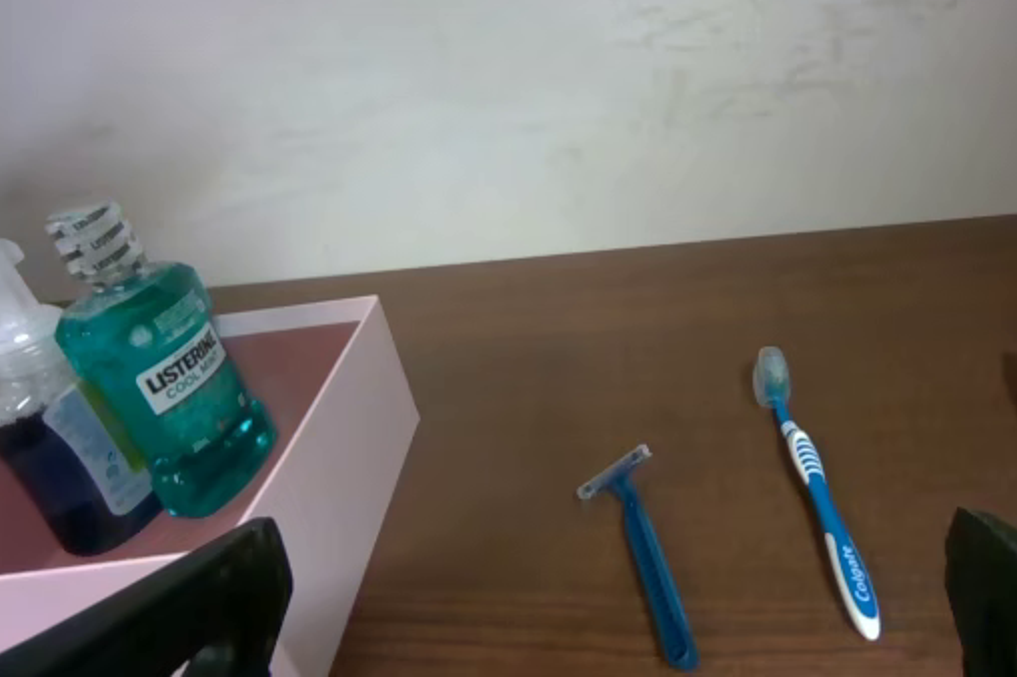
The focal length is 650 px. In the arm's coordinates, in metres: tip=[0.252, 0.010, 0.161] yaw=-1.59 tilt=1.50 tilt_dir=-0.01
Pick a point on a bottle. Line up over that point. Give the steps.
Bottle: at (139, 343)
Going straight down, the gripper lands: below the image
Error right in the image ≈ -0.243 m
Error up in the image ≈ 0.209 m
Image right, in the arm's axes = (cos(yaw), sin(yaw)) = (cos(-1.59), sin(-1.59)) = (-0.019, -1.000)
Image up, in the arm's axes = (-sin(yaw), cos(yaw)) = (1.000, -0.019)
Move = error right × image right + error up × image up = -0.243 × (-0.019, -1.000) + 0.209 × (1.000, -0.019) = (0.214, 0.239) m
New position = tip + move = (0.252, 0.010) + (0.214, 0.239) = (0.466, 0.249) m
Distance to move = √(0.214² + 0.239²) = 0.321 m
Already lined up (within 0.02 m)? 0.321 ≥ 0.02, so no
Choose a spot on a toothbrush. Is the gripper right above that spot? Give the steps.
Toothbrush: at (771, 379)
Going straight down, the gripper lands: below the image
Error right in the image ≈ 0.082 m
Error up in the image ≈ 0.255 m
Image right, in the arm's axes = (cos(yaw), sin(yaw)) = (cos(-1.59), sin(-1.59)) = (-0.019, -1.000)
Image up, in the arm's axes = (-sin(yaw), cos(yaw)) = (1.000, -0.019)
Move = error right × image right + error up × image up = 0.082 × (-0.019, -1.000) + 0.255 × (1.000, -0.019) = (0.253, -0.087) m
New position = tip + move = (0.252, 0.010) + (0.253, -0.087) = (0.505, -0.077) m
Distance to move = √(0.253² + (-0.087)²) = 0.268 m
Lined up (within 0.02 m)? 0.268 ≥ 0.02, so no
